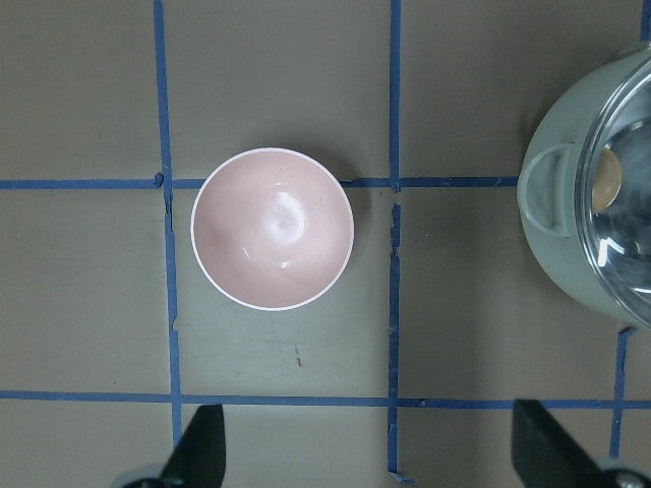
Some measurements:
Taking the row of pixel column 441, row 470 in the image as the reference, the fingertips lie above it.
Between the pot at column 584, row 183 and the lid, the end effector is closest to the pot.
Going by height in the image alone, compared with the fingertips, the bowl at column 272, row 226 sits higher.
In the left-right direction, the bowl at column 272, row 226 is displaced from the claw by 7.1 cm left.
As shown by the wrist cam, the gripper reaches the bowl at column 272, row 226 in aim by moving up.
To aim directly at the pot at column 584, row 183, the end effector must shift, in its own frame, up.
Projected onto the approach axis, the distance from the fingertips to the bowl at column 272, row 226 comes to 33.4 cm.
